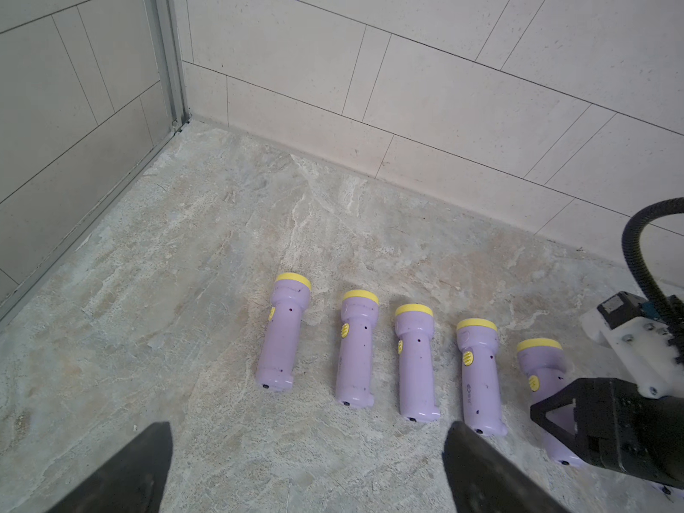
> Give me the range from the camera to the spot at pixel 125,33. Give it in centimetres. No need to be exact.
37 cm
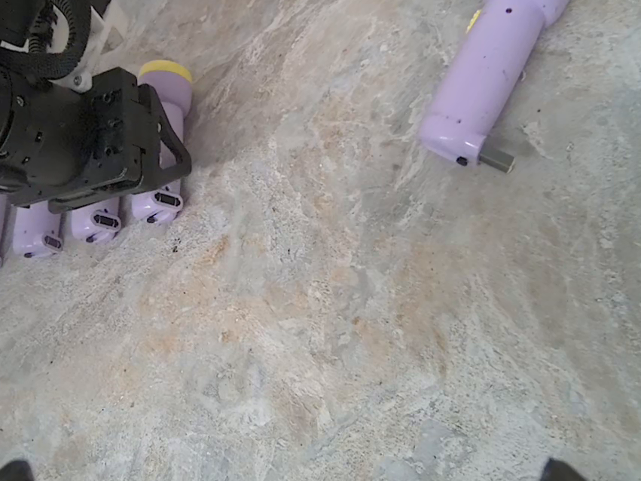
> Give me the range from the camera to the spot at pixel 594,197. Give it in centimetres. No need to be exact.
28 cm
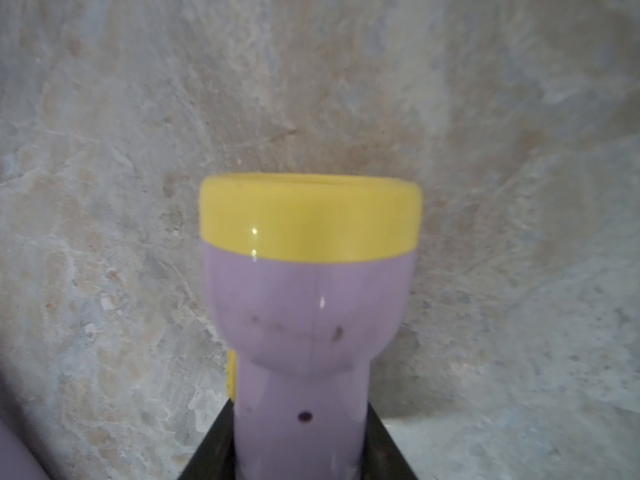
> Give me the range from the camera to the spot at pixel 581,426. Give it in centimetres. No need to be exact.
9 cm
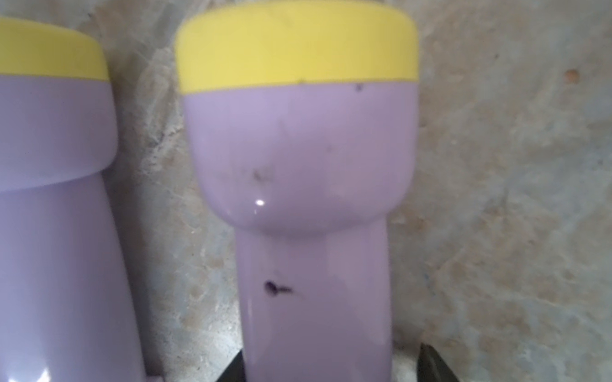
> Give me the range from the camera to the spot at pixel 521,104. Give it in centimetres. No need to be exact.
8 cm
